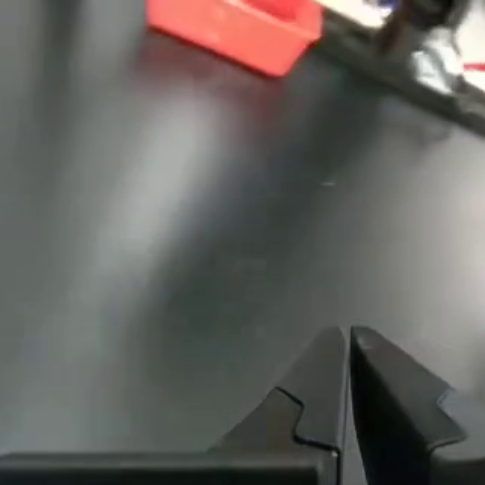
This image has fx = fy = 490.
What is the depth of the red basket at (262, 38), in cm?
44.5
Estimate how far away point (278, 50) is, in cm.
44.2
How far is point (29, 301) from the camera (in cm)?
25.7
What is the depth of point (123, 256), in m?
0.296
